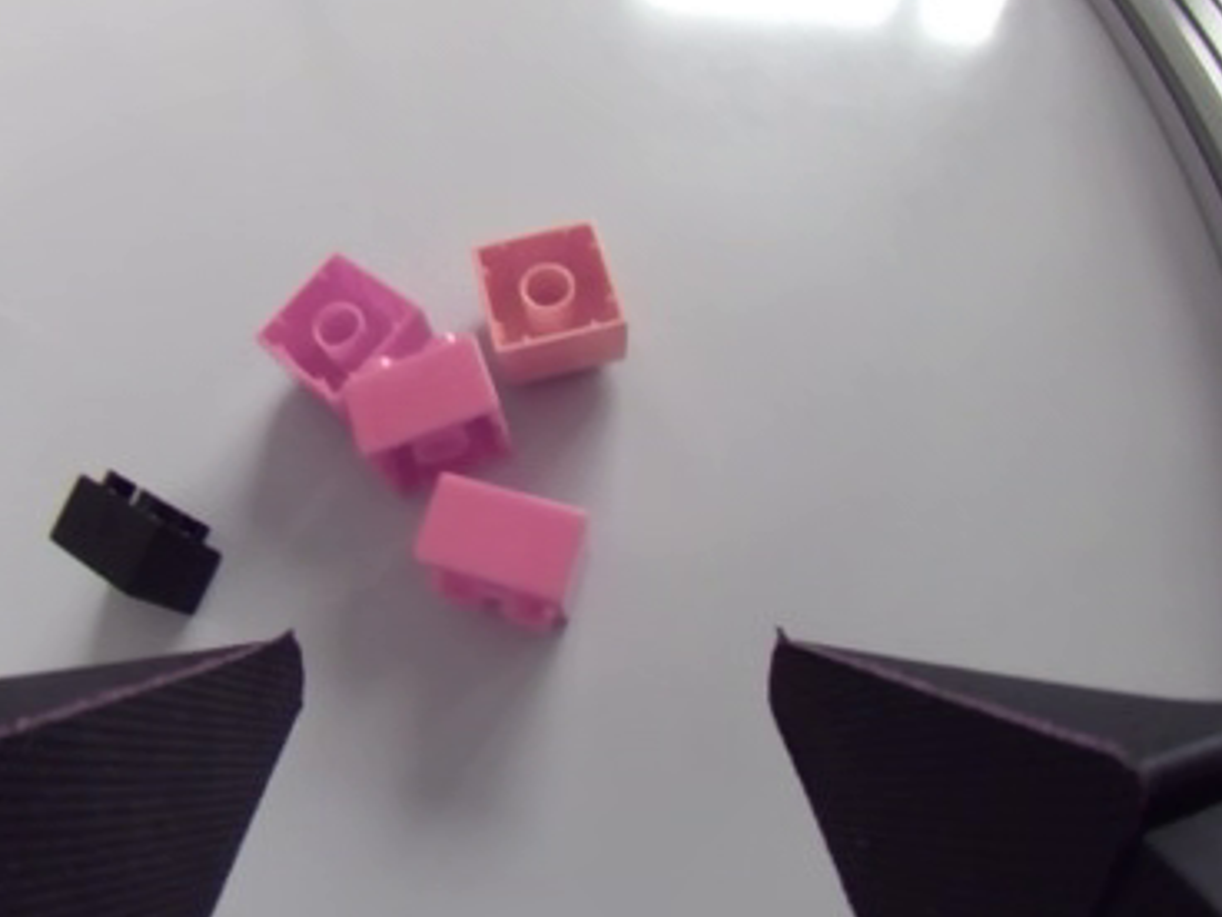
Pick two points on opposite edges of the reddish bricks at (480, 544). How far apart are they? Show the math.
True size ≈ 3.3 cm
Opposite edges: (419, 527), (579, 572)
Size in the image = √((579 − 419)² + (572 − 527)²) = 166 px
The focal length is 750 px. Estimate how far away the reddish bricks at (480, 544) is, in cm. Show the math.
Depth = focal length × true size ÷ size in the image = 750 × 3.3 ÷ 166 = 14.9 cm
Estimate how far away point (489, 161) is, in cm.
22.0
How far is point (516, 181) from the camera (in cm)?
21.6
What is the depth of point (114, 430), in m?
0.203
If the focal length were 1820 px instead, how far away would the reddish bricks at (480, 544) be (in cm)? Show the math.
Depth = focal length × true size ÷ size in the image = 1820 × 3.3 ÷ 166 = 36.2 cm
